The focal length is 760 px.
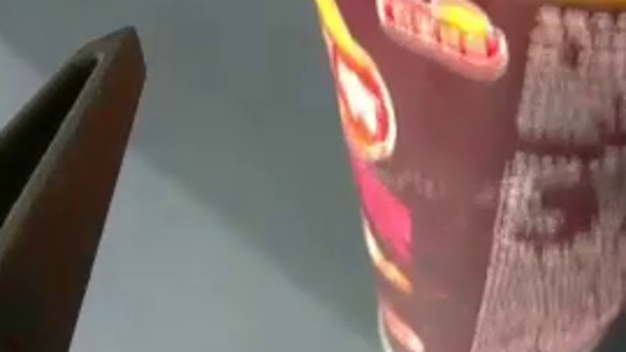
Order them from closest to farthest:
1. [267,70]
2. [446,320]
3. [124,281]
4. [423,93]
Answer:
[423,93]
[446,320]
[124,281]
[267,70]

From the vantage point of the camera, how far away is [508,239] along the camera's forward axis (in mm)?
104

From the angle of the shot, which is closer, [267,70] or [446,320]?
[446,320]

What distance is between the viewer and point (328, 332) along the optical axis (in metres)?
0.250

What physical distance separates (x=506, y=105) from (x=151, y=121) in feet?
0.773

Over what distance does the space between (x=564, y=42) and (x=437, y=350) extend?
0.383 ft

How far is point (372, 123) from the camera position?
9.5cm

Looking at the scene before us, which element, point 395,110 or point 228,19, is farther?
point 228,19

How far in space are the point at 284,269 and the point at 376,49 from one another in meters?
0.189

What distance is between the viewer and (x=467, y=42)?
0.223 feet

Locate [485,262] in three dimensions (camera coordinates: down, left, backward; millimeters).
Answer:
(13, -26, -113)

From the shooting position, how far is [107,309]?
0.261 meters

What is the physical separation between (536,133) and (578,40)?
0.016m

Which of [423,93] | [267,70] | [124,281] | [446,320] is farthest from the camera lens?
[267,70]

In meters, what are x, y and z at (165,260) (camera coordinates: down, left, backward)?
(0.028, 0.048, -0.267)

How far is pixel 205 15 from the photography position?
320 millimetres

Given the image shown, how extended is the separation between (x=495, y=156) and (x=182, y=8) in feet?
0.850

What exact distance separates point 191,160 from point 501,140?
0.214m

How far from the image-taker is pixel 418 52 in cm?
7.3

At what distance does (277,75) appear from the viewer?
30.1 cm

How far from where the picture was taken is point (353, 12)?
0.075 metres

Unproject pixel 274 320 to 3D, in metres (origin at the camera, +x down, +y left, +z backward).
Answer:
(0.045, 0.011, -0.253)
